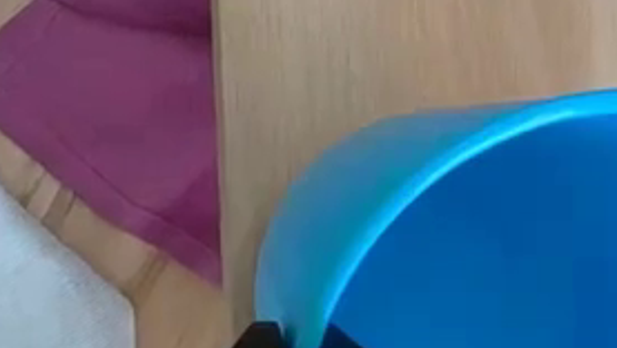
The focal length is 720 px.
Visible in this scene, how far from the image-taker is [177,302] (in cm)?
32.4

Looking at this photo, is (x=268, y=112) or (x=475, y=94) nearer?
(x=268, y=112)

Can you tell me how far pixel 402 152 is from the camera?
101 millimetres

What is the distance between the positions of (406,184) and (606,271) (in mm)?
75

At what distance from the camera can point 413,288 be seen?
0.497 feet

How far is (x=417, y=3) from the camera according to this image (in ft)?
0.671

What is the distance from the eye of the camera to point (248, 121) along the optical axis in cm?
18.7

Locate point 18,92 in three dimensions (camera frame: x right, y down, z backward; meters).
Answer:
(-0.128, -0.036, -0.312)

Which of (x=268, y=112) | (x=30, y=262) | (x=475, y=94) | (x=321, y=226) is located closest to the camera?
(x=321, y=226)

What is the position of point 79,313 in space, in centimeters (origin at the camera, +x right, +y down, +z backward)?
(-9.9, 6.0, -30.0)

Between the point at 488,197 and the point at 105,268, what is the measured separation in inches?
8.40

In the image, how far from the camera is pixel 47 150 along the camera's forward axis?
31.4cm

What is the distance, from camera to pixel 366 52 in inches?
7.81

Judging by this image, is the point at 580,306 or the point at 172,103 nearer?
the point at 580,306

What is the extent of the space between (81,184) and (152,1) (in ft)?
0.282

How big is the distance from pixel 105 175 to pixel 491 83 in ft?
0.590

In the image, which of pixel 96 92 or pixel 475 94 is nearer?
pixel 475 94

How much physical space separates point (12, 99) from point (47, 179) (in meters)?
0.038

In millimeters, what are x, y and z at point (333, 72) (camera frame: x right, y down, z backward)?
(6, -26, -195)

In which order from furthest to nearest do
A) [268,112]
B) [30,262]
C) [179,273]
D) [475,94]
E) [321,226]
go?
[179,273] > [30,262] > [475,94] > [268,112] > [321,226]

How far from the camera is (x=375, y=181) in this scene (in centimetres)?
9.6

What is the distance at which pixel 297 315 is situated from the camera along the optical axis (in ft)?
0.307

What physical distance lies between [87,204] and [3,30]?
8.5cm
